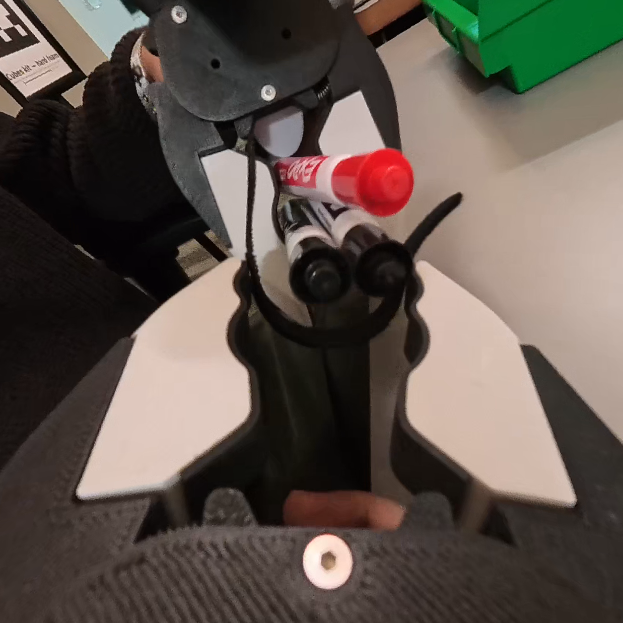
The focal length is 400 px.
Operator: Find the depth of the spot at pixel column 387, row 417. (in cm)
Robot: 18.3 centimetres
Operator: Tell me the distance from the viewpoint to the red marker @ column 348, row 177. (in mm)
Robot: 113 millimetres
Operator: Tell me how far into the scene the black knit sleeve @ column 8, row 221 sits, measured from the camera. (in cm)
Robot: 27.1 centimetres
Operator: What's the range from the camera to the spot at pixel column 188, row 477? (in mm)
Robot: 67 millimetres
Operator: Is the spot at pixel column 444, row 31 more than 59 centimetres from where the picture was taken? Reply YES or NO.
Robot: NO
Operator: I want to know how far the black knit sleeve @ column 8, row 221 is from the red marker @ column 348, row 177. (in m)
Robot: 0.264 metres
